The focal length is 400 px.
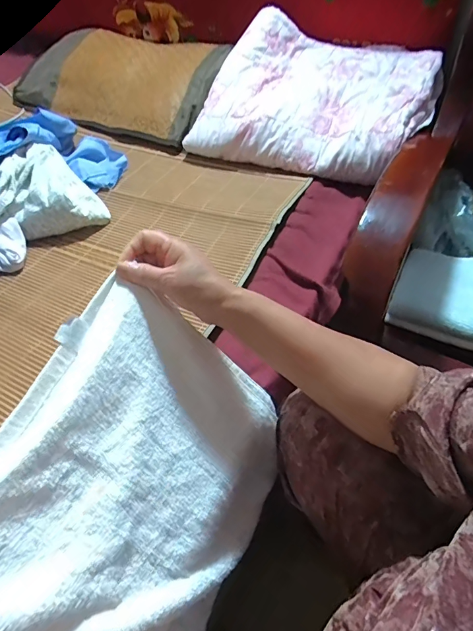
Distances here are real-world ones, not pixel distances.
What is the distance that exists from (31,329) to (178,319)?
0.955ft

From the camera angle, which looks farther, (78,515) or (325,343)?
(325,343)

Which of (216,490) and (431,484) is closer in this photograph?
(431,484)

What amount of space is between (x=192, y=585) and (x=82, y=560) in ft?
0.435

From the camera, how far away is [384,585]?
1.165 feet

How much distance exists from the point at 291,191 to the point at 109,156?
17.81 inches

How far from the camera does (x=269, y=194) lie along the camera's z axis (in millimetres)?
711

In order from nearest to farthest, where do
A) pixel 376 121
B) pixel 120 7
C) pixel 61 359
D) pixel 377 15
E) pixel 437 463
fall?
1. pixel 437 463
2. pixel 61 359
3. pixel 376 121
4. pixel 377 15
5. pixel 120 7

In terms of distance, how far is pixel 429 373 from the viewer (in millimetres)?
388

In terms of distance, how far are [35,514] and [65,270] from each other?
0.447m

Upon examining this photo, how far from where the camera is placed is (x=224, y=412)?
1.524 feet

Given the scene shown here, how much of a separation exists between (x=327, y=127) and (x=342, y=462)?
23.78 inches

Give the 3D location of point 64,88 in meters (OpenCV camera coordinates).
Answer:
(-0.451, -0.593, 1.036)

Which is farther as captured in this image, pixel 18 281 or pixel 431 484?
pixel 18 281

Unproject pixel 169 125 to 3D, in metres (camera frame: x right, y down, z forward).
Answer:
(-0.148, -0.424, 0.885)

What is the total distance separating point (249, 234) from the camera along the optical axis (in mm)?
657

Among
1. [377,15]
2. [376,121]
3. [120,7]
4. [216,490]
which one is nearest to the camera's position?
[216,490]

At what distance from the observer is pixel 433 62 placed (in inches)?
31.92

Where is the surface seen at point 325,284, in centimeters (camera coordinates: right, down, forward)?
(14.0, -4.8, 62.9)

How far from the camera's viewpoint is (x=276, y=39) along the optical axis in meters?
0.864

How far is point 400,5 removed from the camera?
83.7 cm

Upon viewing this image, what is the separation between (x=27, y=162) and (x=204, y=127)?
0.349 m

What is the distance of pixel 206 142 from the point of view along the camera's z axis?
0.813 meters
